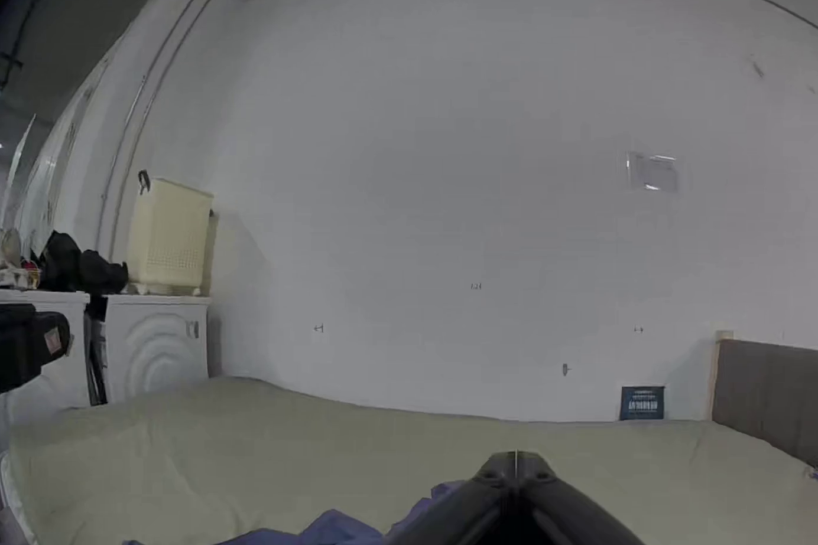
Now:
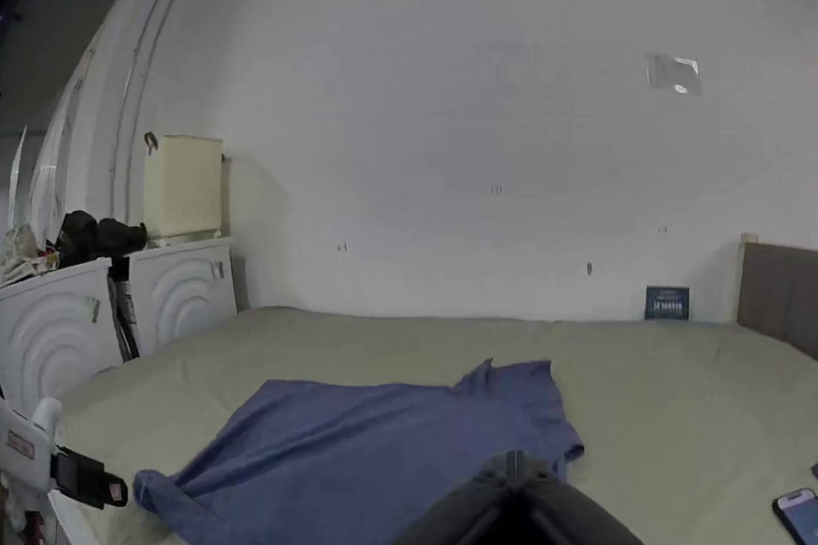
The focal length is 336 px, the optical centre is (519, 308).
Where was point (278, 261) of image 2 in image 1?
[253, 331]
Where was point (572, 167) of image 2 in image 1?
[551, 267]
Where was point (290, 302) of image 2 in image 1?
[262, 374]
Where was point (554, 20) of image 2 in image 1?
[543, 117]
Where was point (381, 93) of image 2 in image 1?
[371, 176]
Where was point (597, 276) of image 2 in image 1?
[572, 376]
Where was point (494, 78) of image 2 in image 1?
[481, 173]
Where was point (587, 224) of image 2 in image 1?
[563, 324]
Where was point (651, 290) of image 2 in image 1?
[626, 390]
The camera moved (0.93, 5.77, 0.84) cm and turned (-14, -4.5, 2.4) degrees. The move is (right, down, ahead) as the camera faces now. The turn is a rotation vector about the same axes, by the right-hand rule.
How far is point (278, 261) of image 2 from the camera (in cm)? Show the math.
Match in image 1: (253, 331)
Lens distortion: too large to triangulate
Depth ≈ 126.2 cm
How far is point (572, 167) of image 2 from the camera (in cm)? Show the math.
Match in image 1: (551, 267)
Lens distortion: too large to triangulate
Depth ≈ 111.3 cm
